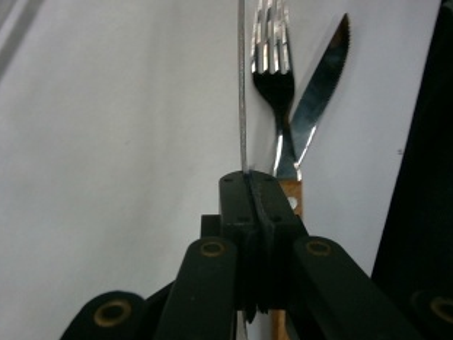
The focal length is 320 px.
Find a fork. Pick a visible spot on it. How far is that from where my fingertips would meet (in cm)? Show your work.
Where the fingertips would meet: at (246, 196), depth ≈ 11.4 cm
Fork: at (270, 54), depth ≈ 17.8 cm
Forward = object depth - fingertip depth = 17.8 - 11.4 = 6.4 cm
Right of the fingertips ≈ 1.9 cm
Down from the fingertips ≈ -7.6 cm
Total distance = √(forward² + right² + down²) = √(6.4² + 1.9² + (-7.6)²) = 10.1 cm
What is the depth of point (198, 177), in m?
0.164
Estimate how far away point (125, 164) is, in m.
0.162
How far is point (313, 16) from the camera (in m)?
0.186
